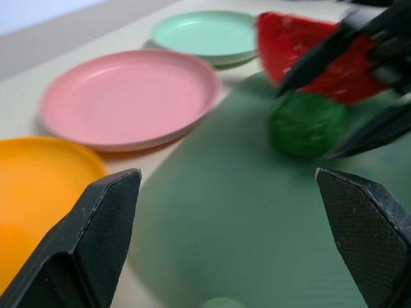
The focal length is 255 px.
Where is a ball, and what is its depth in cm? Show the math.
Pixel: (307, 124)
Endpoints: (272, 110), (339, 141)
Apparent size = √((339 - 272)² + (141 - 110)²) = 74 px
True size ≈ 5.9 cm
Distance from the camera = focal length × true size / apparent size = 255 × 5.9 / 74 = 20.3 cm
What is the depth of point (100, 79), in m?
0.320
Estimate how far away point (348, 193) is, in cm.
7.9
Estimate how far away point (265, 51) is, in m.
0.267
